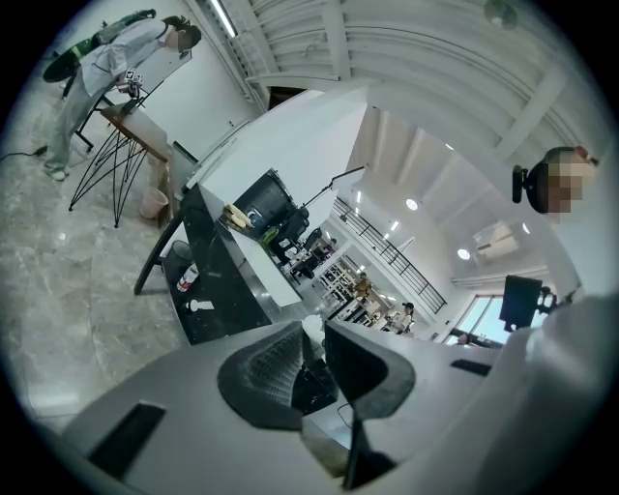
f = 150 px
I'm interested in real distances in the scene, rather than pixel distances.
Prompt: Determine the distance from pixel (435, 178) to pixel (186, 260). Roughly is fine. Use a full sentence.
Response: The distance separating pixel (435, 178) and pixel (186, 260) is roughly 703 centimeters.

Prompt: Determine the distance from pixel (429, 310) to pixel (222, 334). Roughly is fine. Use a full sentence.
Response: The distance separating pixel (429, 310) and pixel (222, 334) is roughly 709 centimeters.

Prompt: Determine the distance from pixel (391, 158) to pixel (195, 139). Roughly is fine. Use a full sentence.
Response: The distance separating pixel (391, 158) and pixel (195, 139) is roughly 703 centimeters.

Prompt: What depth would a depth sensor at the camera report for pixel (391, 158)? Roughly is fine. Use a full sentence.
Response: Pixel (391, 158) is at a depth of 528 centimeters.

